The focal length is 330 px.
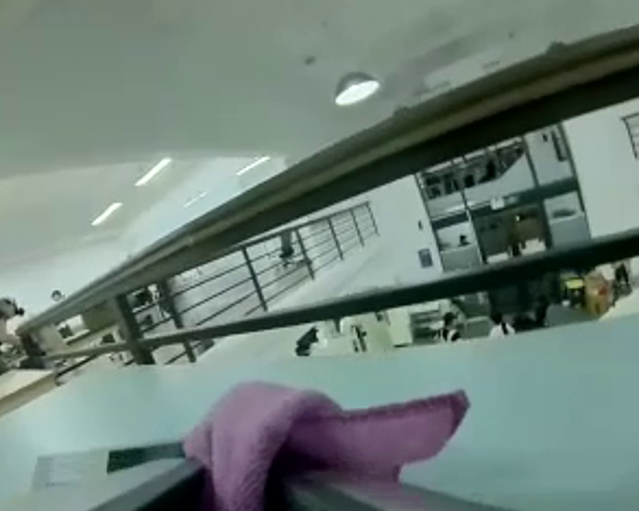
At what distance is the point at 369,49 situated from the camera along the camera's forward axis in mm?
4351

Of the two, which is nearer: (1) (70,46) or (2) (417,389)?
(2) (417,389)

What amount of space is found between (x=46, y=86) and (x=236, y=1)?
199.3cm

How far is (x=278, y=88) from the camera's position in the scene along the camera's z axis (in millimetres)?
4236

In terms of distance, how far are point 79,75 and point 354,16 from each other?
3.144 m

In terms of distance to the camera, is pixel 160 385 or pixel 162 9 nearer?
pixel 160 385

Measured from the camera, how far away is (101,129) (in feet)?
7.874

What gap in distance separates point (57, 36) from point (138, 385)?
2.977 metres

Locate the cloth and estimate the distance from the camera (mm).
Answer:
[256, 509], 80 mm

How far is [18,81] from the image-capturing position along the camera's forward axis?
171.9 centimetres

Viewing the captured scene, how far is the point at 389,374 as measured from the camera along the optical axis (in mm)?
398

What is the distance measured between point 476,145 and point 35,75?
118.82 inches

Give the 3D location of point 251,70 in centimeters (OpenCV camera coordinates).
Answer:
(-73.0, -228.4, 378.8)

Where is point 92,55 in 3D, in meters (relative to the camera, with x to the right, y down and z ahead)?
(-1.807, -1.804, 2.194)

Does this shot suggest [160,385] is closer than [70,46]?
Yes

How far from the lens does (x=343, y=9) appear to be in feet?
11.561

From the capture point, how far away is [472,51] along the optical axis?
16.003ft

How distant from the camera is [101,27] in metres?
2.193
